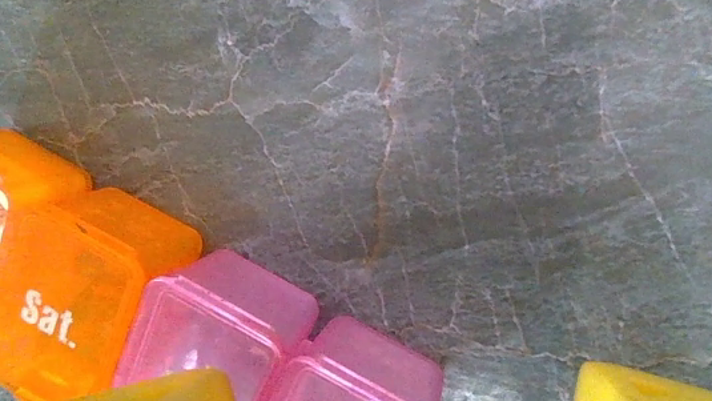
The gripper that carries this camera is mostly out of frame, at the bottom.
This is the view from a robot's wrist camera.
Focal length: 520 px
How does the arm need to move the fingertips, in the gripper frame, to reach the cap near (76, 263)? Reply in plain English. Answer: Estimate: 59 millimeters to the left, 20 millimeters up and 10 millimeters forward.
